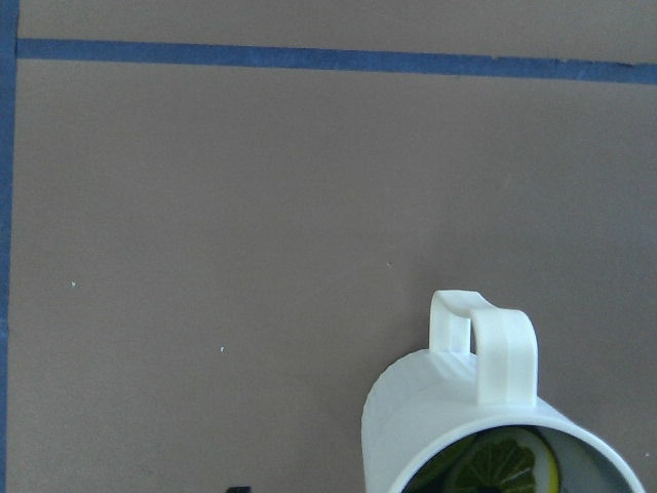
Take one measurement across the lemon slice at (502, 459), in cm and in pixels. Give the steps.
Actual size ≈ 3.7 cm
Endpoints: (460, 459), (554, 459)
Apparent size = 554 - 460 = 94 px
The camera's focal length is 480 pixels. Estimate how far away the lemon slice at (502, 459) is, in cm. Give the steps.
Distance from the camera = focal length × actual size / apparent size = 480 × 3.7 / 94 = 18.9 cm
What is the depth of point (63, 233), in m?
0.231
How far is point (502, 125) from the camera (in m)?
0.230
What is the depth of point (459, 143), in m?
0.230
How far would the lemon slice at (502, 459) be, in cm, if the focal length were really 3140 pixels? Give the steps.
Distance from the camera = focal length × actual size / apparent size = 3140 × 3.7 / 94 = 123.6 cm
